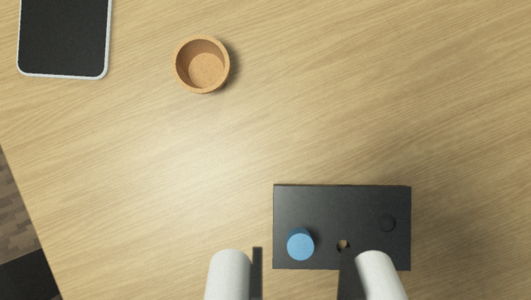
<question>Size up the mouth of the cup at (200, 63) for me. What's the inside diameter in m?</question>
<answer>0.04</answer>
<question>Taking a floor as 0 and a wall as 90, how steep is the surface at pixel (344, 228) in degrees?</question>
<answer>0</answer>
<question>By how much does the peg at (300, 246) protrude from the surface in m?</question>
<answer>0.03</answer>
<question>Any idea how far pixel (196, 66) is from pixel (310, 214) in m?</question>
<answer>0.16</answer>
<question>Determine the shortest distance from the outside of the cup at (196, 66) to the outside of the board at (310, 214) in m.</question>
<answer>0.09</answer>
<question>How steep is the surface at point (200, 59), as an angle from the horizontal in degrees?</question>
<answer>0</answer>
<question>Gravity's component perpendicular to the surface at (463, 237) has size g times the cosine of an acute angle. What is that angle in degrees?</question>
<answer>0</answer>
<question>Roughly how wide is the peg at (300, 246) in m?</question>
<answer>0.02</answer>
